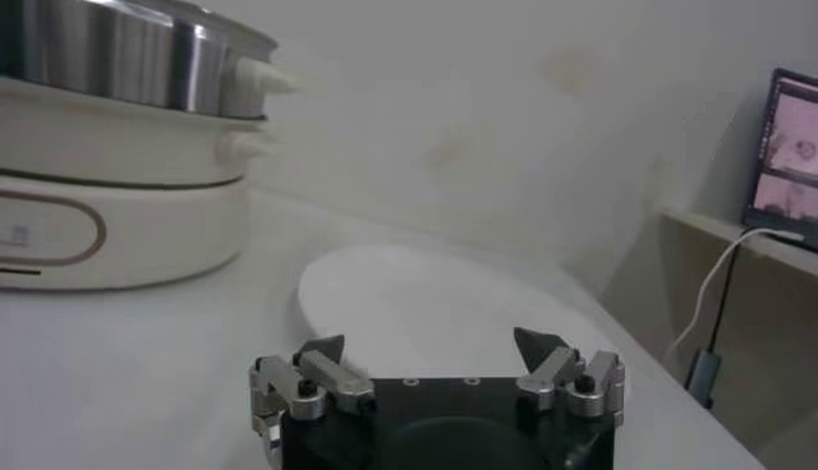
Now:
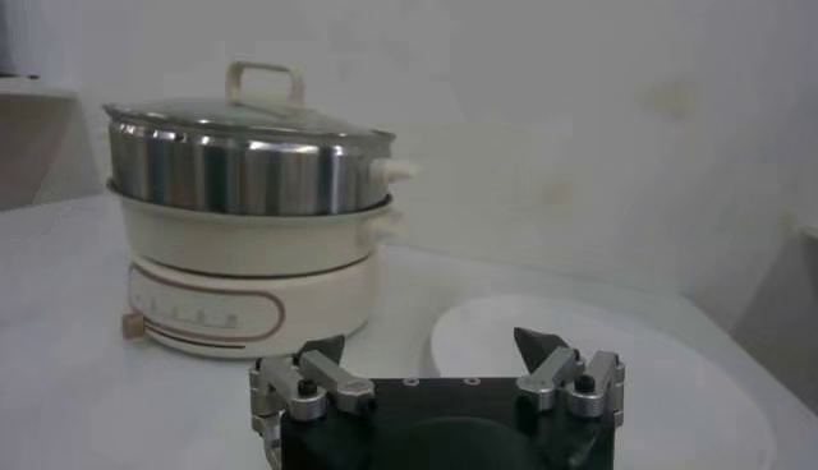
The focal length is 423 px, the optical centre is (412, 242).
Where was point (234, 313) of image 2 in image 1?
[25, 225]
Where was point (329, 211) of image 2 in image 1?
[183, 107]
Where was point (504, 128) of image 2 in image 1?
[404, 78]
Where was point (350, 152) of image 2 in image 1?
[216, 39]
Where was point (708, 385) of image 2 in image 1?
[579, 336]
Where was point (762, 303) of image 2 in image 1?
[623, 276]
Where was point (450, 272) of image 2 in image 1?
[335, 225]
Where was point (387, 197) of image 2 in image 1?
[260, 115]
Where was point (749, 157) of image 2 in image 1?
[625, 138]
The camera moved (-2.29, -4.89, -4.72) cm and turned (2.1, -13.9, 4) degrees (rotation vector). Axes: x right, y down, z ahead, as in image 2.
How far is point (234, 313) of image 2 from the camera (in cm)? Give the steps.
Same point in image 1: (25, 225)
Lens distortion: small
Corrected for the turn = (25, 225) rotated by (-2.1, 13.9, -4) degrees = (182, 262)
Disparity in x = 182 - 234 = -52 px
Pixels from centre = 182 - 412 = -230 px
Depth = (focal length · move right - pixels from centre · move ahead) / disparity = (423 · (-2.29) - (-230) · (-4.72)) / (-52) = (-968.67 - 1085.6) / (-52) = -2054.27 / (-52) = 39.5 cm
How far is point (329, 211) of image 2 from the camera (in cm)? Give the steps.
Same point in image 1: (183, 107)
Lens distortion: small
Corrected for the turn = (183, 107) rotated by (-2.1, 13.9, -4) degrees = (297, 147)
Disparity in y = 147 - 211 = -64 px
Pixels from centre = 147 - 242 = -95 px
Depth = (focal length · move down - pixels from centre · move ahead) / disparity = (423 · (-4.89) - (-95) · (-4.72)) / (-64) = (-2068.47 - 448.4) / (-64) = -2516.87 / (-64) = 39.3 cm
